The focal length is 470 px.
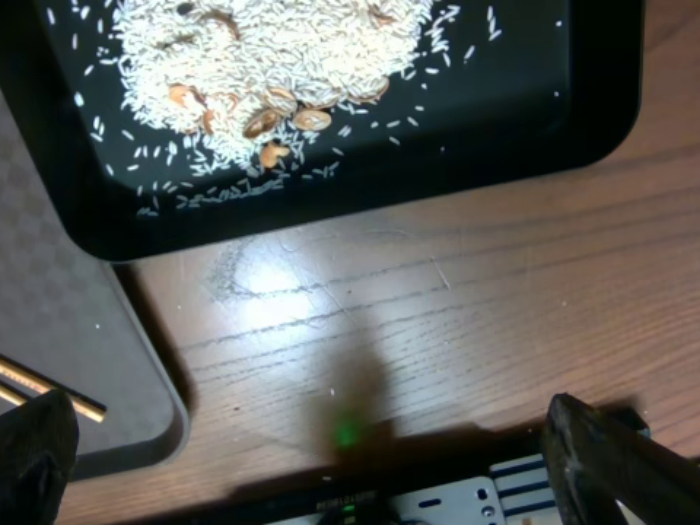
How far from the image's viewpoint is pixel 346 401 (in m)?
0.328

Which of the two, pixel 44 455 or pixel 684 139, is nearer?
pixel 44 455

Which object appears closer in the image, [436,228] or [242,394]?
[436,228]

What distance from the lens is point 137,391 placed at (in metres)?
0.313

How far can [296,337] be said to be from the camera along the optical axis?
304 mm

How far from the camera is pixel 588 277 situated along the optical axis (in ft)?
0.971

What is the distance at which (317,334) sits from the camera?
0.303 metres

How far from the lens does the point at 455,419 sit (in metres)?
0.339

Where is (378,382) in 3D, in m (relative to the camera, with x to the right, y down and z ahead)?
(0.018, 0.081, 0.322)

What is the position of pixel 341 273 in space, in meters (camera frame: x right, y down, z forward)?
(-0.006, 0.007, 0.286)

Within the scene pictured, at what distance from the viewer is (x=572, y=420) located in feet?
0.293

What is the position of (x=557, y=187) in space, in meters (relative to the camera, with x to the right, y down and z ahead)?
(0.113, -0.041, 0.271)

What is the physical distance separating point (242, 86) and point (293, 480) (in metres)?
0.284

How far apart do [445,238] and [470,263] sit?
0.89 inches

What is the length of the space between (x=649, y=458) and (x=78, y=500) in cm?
42.1

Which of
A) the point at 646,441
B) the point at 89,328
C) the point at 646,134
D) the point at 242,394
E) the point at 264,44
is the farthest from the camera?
the point at 242,394

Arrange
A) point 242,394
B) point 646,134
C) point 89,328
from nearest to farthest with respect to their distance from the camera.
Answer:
point 646,134, point 89,328, point 242,394

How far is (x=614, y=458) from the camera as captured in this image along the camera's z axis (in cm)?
7.9

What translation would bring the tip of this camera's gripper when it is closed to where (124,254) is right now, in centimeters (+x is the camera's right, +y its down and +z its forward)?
(-10.7, -3.8, 14.0)

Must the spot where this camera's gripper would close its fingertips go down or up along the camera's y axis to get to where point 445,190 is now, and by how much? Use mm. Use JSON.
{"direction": "up", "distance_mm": 69}

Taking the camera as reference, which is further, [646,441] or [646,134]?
[646,134]

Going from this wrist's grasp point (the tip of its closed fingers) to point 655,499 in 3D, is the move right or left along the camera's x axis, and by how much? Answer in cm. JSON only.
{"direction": "right", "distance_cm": 5.2}

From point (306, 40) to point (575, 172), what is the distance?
15.9 cm

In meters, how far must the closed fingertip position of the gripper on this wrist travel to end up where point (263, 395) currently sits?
0.241

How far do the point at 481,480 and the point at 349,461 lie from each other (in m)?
0.093

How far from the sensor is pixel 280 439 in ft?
1.117

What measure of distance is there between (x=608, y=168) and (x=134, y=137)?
25.6 centimetres
